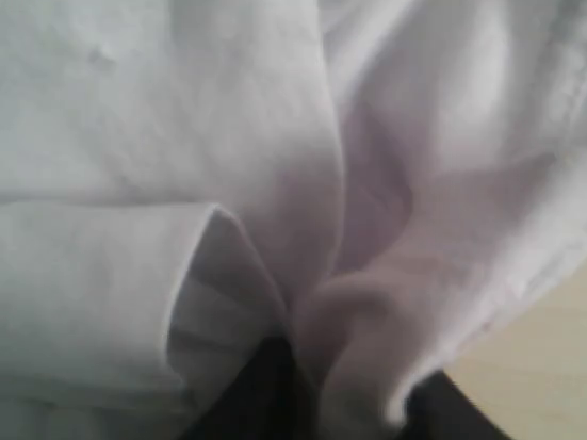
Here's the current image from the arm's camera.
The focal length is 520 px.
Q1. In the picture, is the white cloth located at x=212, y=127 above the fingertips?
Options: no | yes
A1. yes

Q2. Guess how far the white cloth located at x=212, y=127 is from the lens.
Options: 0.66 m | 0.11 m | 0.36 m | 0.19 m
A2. 0.11 m

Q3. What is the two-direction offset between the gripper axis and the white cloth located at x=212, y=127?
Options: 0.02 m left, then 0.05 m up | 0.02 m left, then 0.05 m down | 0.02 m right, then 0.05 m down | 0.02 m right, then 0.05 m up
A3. 0.02 m left, then 0.05 m up

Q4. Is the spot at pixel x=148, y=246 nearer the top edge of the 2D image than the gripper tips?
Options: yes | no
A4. yes

